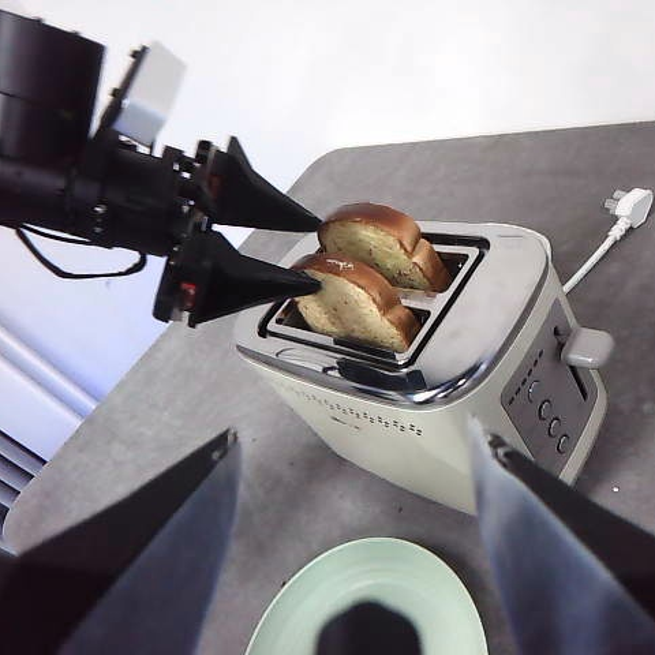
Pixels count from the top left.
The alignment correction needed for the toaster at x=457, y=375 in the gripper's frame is 0.058 meters right and 0.083 meters down.
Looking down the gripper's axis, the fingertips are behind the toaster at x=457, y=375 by 0.204 meters.
